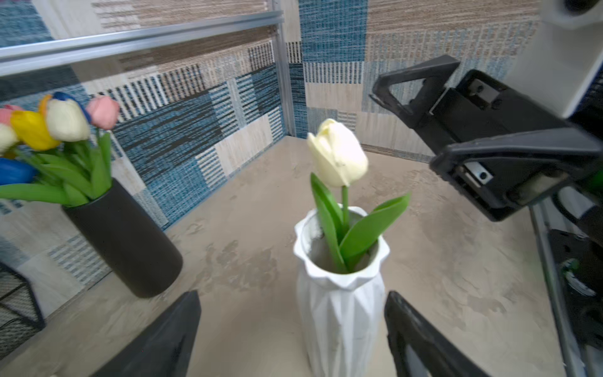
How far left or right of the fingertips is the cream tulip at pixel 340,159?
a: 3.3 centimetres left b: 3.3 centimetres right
b: 3.3 centimetres right
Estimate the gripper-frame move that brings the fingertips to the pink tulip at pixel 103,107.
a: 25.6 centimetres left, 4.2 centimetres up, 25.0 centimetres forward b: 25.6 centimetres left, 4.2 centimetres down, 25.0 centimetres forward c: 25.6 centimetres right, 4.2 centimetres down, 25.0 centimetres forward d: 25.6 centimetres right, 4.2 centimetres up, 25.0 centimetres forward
a: 25.6 centimetres left, 4.2 centimetres up, 25.0 centimetres forward
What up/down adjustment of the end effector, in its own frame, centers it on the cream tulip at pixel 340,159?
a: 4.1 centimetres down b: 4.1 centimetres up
b: 4.1 centimetres up
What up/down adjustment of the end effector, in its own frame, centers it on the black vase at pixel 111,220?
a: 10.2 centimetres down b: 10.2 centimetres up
a: 10.2 centimetres down
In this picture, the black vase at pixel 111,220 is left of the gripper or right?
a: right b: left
b: left
